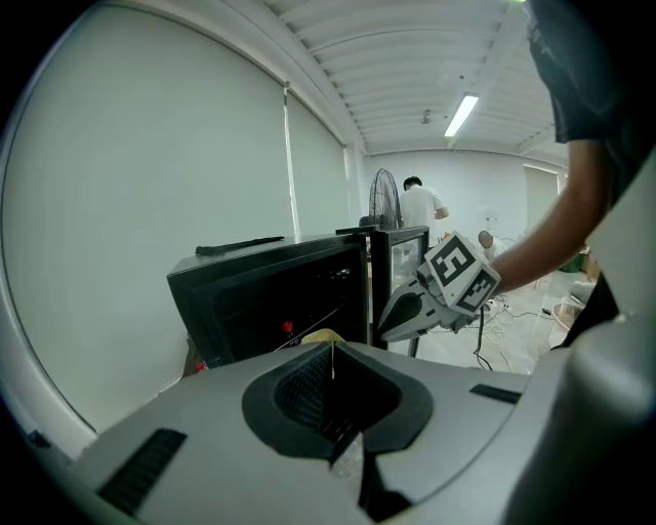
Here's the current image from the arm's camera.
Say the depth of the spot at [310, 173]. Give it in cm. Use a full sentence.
The scene depth at the spot at [310, 173] is 167.0 cm.
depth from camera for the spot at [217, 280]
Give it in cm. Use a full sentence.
The depth of the spot at [217, 280] is 15.0 cm.
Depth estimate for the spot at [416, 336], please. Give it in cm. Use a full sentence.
The camera sees the spot at [416, 336] at a depth of 20.4 cm.
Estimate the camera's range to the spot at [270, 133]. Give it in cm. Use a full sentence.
Measured from the camera, the spot at [270, 133] is 107.7 cm away.
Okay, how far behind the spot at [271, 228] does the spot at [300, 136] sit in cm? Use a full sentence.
The offset in depth of the spot at [300, 136] relative to the spot at [271, 228] is 29.5 cm.
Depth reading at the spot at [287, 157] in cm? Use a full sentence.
The range from the camera to the spot at [287, 157] is 130.8 cm.
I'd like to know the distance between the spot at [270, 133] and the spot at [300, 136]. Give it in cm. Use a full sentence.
The spot at [270, 133] and the spot at [300, 136] sit about 54.7 cm from each other.
